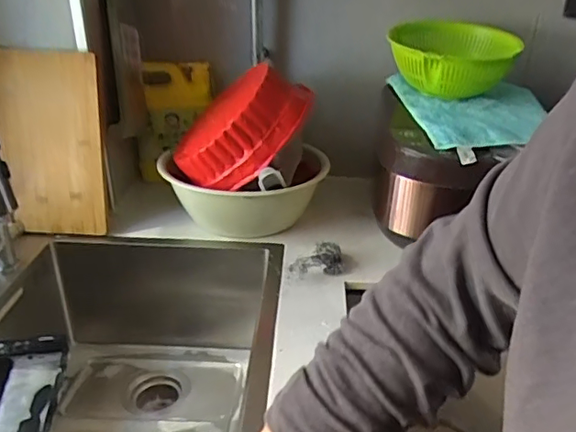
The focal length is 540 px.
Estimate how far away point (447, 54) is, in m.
0.852
